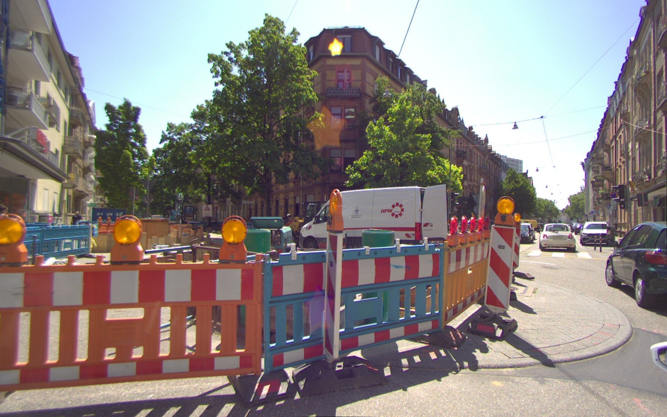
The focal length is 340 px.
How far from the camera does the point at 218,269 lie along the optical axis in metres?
9.26

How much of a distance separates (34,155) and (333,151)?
20904 millimetres

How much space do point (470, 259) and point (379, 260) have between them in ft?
5.54

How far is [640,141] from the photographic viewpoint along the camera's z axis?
26.0 metres

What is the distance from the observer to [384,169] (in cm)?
2129

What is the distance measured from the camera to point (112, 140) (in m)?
33.2

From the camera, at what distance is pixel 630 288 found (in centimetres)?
765

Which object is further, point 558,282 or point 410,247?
point 558,282

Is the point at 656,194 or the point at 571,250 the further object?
the point at 656,194

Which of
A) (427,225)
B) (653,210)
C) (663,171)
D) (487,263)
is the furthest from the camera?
(653,210)

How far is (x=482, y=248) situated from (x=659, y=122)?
928 inches

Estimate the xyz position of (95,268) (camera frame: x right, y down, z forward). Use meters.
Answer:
(-6.89, 1.58, 9.78)

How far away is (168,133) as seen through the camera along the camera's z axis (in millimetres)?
43835

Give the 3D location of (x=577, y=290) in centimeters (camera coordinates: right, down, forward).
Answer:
(492, 155, 696)

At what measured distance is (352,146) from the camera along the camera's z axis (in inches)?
1181

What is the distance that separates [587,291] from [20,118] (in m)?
25.1

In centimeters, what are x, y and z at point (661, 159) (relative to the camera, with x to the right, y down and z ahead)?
(1766, -270, 1855)

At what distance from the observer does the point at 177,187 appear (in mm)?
47254

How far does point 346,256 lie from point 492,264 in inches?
134

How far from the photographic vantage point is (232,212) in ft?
189

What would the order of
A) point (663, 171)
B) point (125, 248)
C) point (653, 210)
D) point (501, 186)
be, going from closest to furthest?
point (125, 248), point (663, 171), point (653, 210), point (501, 186)

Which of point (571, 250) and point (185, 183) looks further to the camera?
point (185, 183)

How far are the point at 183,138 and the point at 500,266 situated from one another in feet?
151
